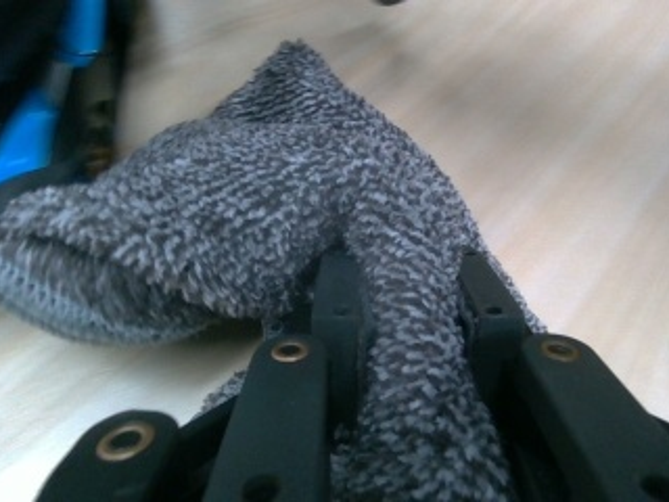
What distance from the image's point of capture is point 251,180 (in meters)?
0.08

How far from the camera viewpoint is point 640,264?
157 millimetres

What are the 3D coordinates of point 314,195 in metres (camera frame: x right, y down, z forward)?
(-0.004, -0.011, 0.087)

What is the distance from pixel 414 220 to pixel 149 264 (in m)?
0.05

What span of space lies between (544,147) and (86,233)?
16.2 cm

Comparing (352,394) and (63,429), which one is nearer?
(352,394)

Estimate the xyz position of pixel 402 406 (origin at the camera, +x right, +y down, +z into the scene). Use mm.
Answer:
(10, 24, 68)

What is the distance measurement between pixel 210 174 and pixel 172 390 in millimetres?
63

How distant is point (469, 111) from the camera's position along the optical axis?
176 mm

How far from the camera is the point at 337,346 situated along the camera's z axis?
0.07 m

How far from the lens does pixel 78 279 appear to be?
76 millimetres

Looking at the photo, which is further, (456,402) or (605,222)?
(605,222)

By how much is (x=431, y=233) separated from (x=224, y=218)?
0.04 metres

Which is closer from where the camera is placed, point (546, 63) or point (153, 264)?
point (153, 264)

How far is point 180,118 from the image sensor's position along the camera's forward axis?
155mm

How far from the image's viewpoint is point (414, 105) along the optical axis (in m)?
0.17

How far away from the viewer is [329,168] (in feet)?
0.30

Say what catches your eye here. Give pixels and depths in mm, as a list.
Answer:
- cloth [226, 210]: 80 mm
- car [17, 126]: 113 mm
